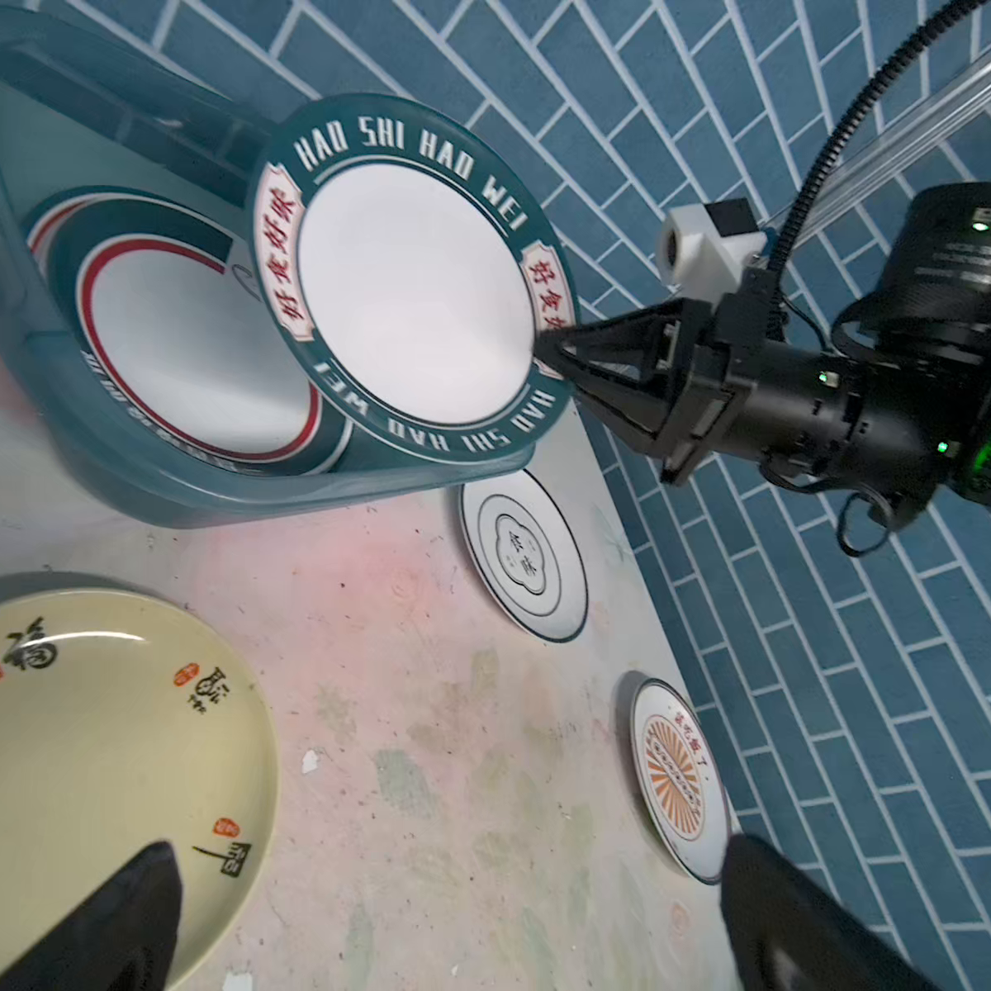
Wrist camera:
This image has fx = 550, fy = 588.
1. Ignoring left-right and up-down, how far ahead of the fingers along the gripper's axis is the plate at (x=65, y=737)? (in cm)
10.4 cm
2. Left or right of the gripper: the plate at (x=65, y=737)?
left
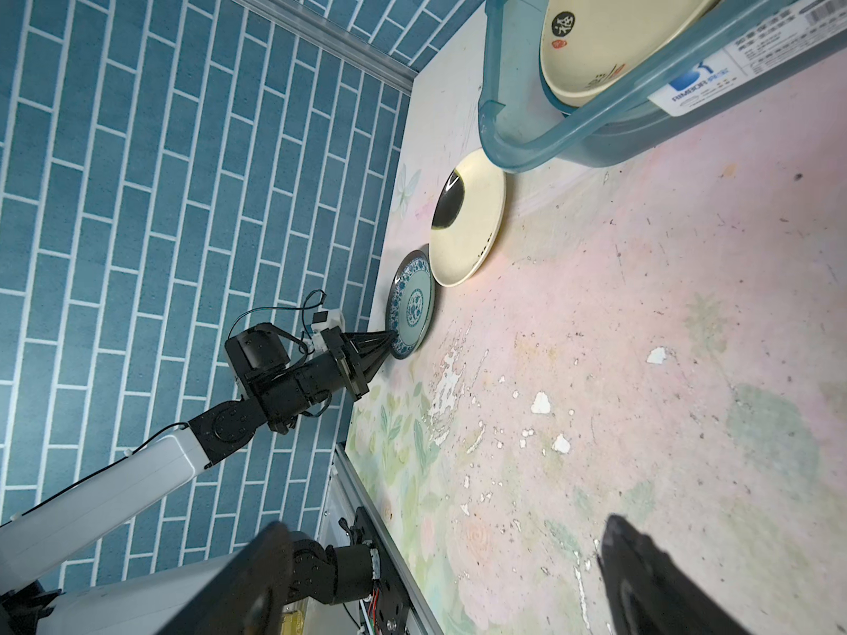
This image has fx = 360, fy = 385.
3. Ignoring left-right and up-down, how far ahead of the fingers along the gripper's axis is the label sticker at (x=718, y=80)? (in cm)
14.8 cm
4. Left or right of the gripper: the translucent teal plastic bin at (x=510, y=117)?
right
